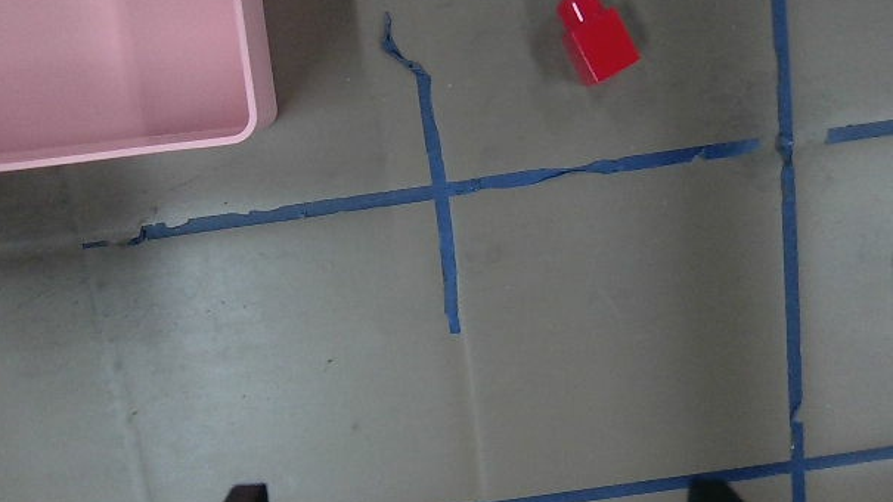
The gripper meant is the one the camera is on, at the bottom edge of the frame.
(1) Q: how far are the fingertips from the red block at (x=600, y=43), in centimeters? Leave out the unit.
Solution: 33.7
